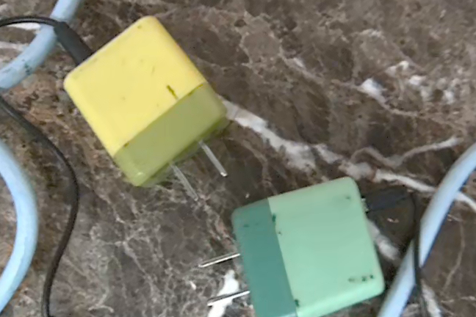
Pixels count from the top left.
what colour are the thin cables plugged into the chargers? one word black
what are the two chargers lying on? a veined marble surface
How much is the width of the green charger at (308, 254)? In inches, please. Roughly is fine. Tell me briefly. Probably around 2 inches.
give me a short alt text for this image A yellow charger and a green charger with black cables lie on a brown marble surface.
